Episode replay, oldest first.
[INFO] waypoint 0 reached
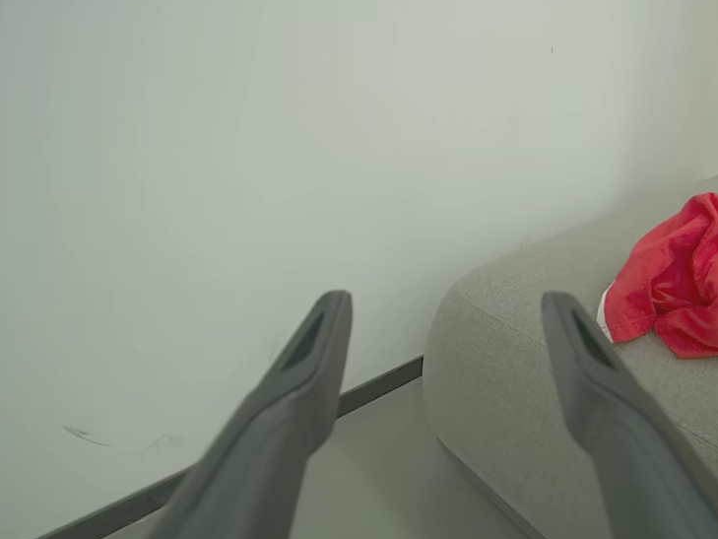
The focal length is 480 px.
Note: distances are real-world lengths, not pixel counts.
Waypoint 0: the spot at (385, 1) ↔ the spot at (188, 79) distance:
0.294 metres
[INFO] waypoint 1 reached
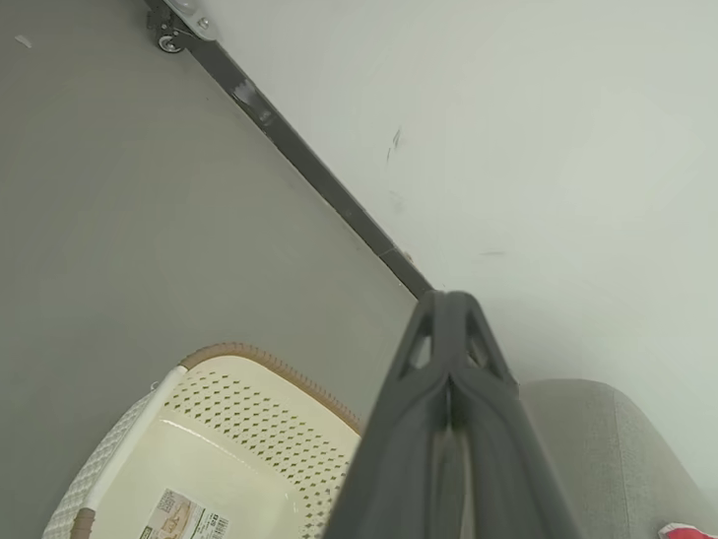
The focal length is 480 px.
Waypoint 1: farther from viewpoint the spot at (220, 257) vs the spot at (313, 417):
The spot at (220, 257)
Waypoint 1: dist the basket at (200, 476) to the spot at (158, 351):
0.150 metres
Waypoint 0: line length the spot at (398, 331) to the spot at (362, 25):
0.533 metres
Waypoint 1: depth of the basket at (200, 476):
0.564 metres
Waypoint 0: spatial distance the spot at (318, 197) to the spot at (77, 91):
0.314 metres
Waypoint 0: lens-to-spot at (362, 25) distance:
0.689 metres
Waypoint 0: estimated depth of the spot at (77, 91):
0.579 metres
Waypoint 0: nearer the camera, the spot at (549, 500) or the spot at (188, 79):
The spot at (549, 500)
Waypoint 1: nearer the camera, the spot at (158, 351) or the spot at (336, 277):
The spot at (158, 351)
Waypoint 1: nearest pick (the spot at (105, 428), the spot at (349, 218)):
The spot at (105, 428)
